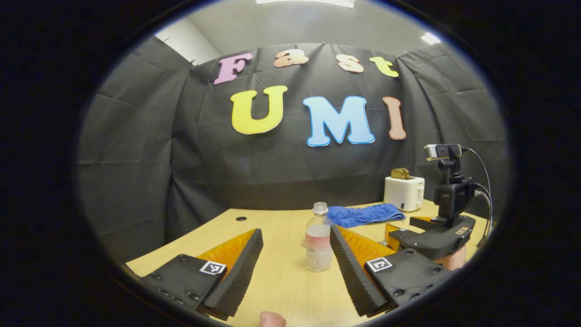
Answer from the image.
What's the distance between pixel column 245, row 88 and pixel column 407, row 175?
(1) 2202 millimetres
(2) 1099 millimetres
2
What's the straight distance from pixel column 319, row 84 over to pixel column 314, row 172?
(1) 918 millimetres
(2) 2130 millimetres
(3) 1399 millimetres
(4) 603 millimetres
4
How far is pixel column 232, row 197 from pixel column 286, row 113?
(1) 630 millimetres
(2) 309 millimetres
1
